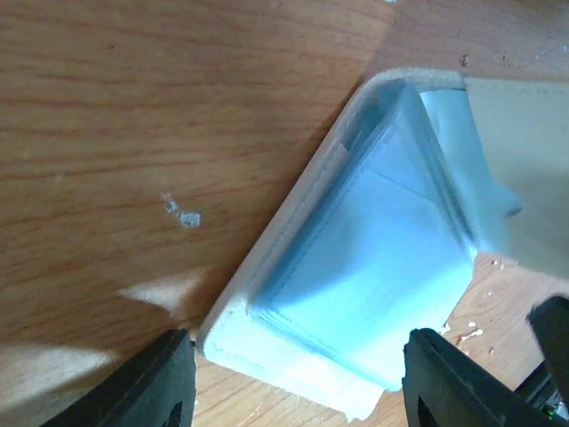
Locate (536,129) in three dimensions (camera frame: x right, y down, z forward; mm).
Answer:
(61, -20, 102)

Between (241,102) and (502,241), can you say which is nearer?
(241,102)

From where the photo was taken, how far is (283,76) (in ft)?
0.300

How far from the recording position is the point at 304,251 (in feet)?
0.349

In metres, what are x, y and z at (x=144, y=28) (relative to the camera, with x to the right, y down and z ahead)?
(-0.023, -0.030, 0.069)

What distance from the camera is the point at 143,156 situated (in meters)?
0.077

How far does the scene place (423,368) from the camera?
8.5 centimetres

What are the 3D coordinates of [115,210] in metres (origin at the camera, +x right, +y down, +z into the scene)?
(-0.030, -0.001, 0.077)

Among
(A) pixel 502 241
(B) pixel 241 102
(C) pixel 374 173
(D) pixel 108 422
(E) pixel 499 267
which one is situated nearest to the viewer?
(D) pixel 108 422

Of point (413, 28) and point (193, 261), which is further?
point (413, 28)

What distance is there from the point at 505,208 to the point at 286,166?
7.8cm

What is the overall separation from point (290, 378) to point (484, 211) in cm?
8.1

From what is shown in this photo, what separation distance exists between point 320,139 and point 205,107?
3.4 cm

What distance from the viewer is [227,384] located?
0.114 m

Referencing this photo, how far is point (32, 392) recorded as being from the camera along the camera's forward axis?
7.9cm

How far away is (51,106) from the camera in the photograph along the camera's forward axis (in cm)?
6.5

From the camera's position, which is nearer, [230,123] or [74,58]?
[74,58]

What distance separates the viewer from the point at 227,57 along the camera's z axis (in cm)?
8.1

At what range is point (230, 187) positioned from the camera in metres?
0.093

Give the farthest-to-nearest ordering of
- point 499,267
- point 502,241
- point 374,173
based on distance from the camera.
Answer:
point 499,267 → point 502,241 → point 374,173

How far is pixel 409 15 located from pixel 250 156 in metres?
0.060

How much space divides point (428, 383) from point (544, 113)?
66 millimetres

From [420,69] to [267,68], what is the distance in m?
0.047
